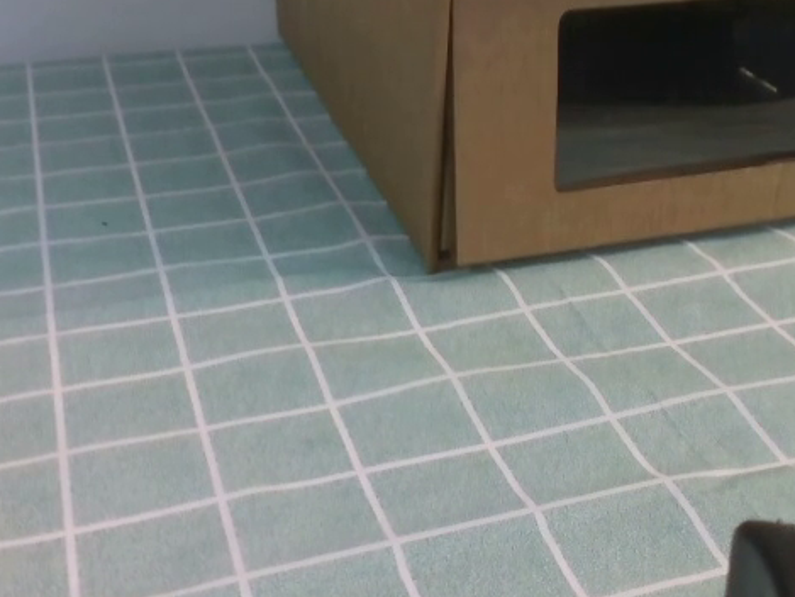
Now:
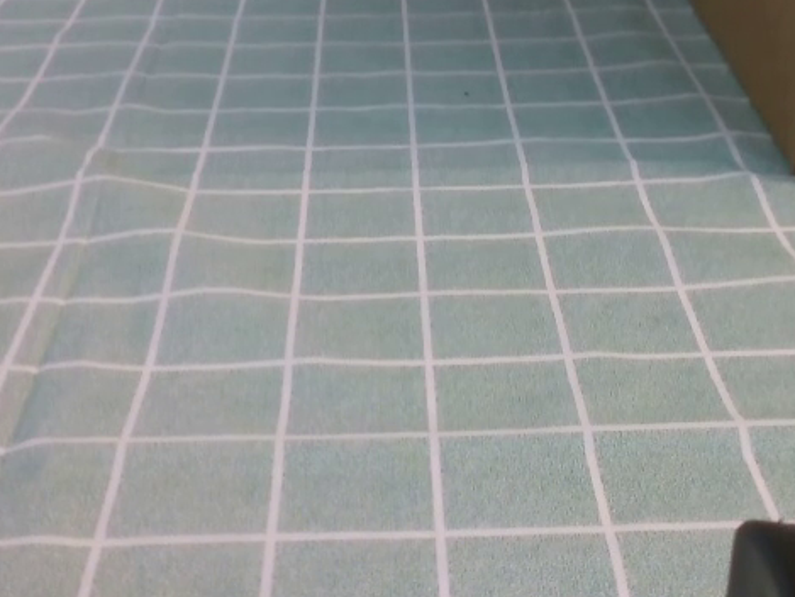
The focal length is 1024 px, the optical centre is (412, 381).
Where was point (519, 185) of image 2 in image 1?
[165, 317]
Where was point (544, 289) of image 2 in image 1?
[195, 427]
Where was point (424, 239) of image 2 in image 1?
[62, 391]
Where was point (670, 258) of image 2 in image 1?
[320, 375]
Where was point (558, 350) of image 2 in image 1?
[211, 493]
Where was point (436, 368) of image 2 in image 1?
[78, 538]
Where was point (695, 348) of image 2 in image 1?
[349, 467]
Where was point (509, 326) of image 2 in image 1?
[158, 475]
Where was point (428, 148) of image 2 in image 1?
[64, 287]
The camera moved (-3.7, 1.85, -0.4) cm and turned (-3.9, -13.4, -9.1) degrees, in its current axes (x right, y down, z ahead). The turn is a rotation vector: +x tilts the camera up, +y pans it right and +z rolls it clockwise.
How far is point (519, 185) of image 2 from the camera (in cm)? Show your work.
Match in image 1: (165, 317)
Lens distortion: small
Without the rotation = (165, 317) rotated by (3.9, 13.4, 9.1) degrees = (426, 230)
Parallax in x = 426 - 519 = -93 px
Pixels from centre = 426 - 412 = 14 px
Depth = (focal length × move right - pixels from centre × move ahead) / parallax = (1024 × (-3.7) - 14 × (-0.4)) / (-93) = (-3788.8 - (-5.6)) / (-93) = -3783.2 / (-93) = 40.7 cm
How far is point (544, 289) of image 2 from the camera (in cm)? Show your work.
Match in image 1: (195, 427)
Lens distortion: small
Without the rotation = (195, 427) rotated by (3.9, 13.4, 9.1) degrees = (438, 342)
Parallax in x = 438 - 544 = -106 px
Pixels from centre = 438 - 412 = 26 px
Depth = (focal length × move right - pixels from centre × move ahead) / parallax = (1024 × (-3.7) - 26 × (-0.4)) / (-106) = (-3788.8 - (-10.4)) / (-106) = -3778.4 / (-106) = 35.6 cm
